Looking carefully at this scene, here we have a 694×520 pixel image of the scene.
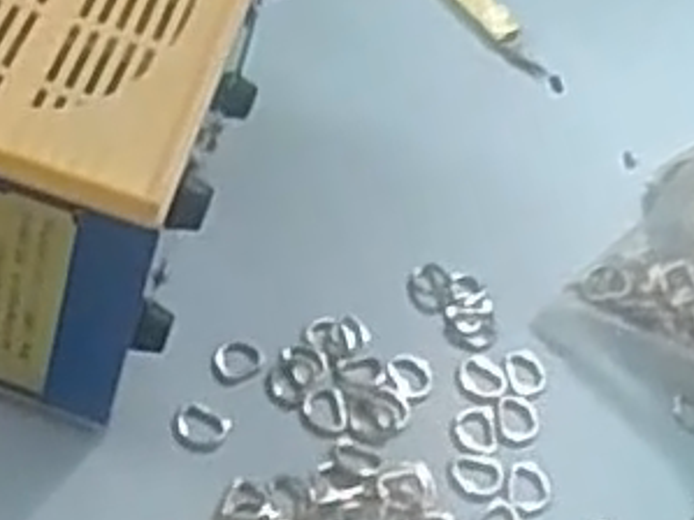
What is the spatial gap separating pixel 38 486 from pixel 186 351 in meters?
0.070

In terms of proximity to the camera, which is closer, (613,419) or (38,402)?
(38,402)

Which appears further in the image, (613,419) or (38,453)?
(613,419)

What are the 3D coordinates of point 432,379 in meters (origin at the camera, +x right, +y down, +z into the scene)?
(0.030, 0.043, 0.521)

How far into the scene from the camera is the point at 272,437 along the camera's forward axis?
1.603ft

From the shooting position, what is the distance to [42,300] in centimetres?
41.9

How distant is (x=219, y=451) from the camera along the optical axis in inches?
18.87

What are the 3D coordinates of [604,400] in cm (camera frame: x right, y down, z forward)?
(9.4, 5.1, 54.2)

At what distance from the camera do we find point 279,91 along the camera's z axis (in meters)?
0.563

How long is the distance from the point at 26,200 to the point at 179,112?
5.2 centimetres

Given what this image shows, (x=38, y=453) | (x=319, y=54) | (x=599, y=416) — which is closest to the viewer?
(x=38, y=453)

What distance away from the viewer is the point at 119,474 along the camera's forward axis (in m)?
0.466

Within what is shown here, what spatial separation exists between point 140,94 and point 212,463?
139mm

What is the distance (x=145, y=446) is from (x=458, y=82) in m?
0.240

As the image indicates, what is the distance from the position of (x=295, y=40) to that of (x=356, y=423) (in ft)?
0.582

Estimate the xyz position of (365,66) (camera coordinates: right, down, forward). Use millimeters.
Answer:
(8, -85, 605)

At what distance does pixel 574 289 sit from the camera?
0.562 meters

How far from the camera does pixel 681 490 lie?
0.525 m

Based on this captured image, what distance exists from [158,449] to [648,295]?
20.3cm

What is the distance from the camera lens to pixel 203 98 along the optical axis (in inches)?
15.96

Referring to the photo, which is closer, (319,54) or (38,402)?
(38,402)

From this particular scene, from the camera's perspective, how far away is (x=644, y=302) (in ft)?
1.826

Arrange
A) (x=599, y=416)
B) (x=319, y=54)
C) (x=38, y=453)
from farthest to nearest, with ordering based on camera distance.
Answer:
(x=319, y=54)
(x=599, y=416)
(x=38, y=453)
